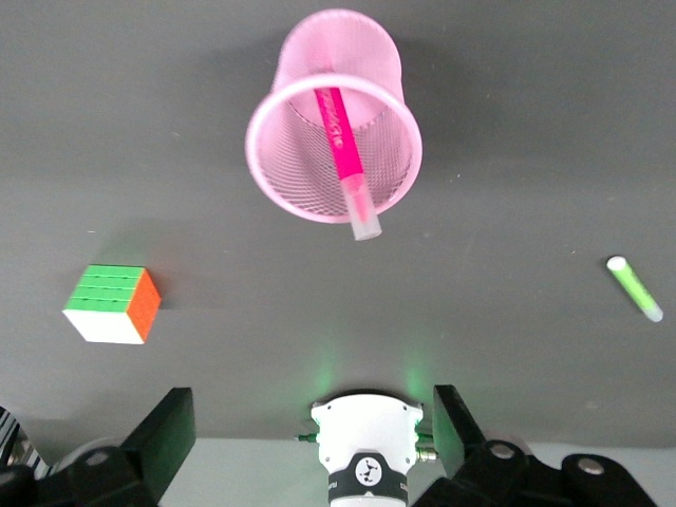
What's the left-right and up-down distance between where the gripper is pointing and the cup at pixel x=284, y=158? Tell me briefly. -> I'd say 0.025 meters to the left and 0.116 meters up.
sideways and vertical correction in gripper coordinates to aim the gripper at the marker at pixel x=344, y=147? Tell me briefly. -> It's 0.012 meters to the right and 0.118 meters up.
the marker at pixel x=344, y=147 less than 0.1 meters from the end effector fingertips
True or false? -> False.
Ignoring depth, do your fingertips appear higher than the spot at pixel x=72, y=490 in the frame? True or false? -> True.
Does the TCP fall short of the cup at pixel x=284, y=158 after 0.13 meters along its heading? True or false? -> False.
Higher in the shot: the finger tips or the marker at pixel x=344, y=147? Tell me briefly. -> In the shot, the marker at pixel x=344, y=147 appears higher than the finger tips.
